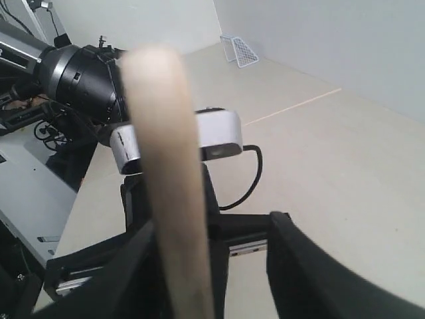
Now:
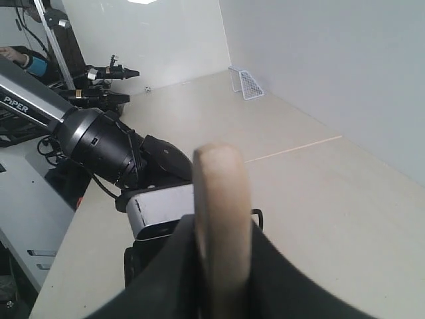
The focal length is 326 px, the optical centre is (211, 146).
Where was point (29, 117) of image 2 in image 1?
[6, 61]
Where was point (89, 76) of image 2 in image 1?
hidden
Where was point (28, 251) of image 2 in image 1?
[38, 238]
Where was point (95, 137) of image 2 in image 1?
[77, 71]
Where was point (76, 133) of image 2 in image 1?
[56, 70]
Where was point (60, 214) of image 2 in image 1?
[64, 199]
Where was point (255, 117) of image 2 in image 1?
[251, 81]
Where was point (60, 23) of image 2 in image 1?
[42, 4]
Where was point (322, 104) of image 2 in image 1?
[318, 58]
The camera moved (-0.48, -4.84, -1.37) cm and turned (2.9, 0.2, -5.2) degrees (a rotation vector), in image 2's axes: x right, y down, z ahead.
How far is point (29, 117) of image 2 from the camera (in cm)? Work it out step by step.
In image 1: (6, 61)
Lens distortion: small
With the camera's turn undone = (6, 61) rotated by (-2.9, -0.2, 5.2) degrees = (15, 60)
Shift in y = 60 - 117 = -57 px
Pixels from centre = 60 - 146 = -86 px
Depth = (focal length * move down - pixels from centre * move ahead) / shift = (326 * (-4.84) - (-86) * (-1.37)) / (-57) = (-1577.84 - 117.82) / (-57) = -1695.66 / (-57) = 29.7 cm
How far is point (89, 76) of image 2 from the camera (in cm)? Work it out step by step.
In image 1: hidden, so can't triangulate
Estimated depth ≈ 156.7 cm
